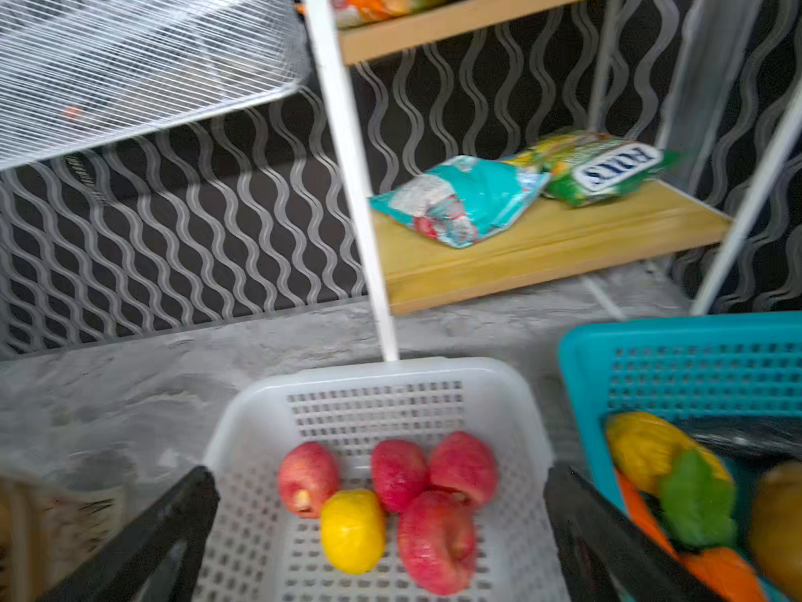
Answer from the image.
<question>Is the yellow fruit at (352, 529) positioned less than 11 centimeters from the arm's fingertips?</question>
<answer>No.</answer>
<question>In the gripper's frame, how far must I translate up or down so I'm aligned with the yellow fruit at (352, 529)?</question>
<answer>Down 18.6 centimeters.</answer>
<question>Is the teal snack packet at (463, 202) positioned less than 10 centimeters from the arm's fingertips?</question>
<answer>No.</answer>
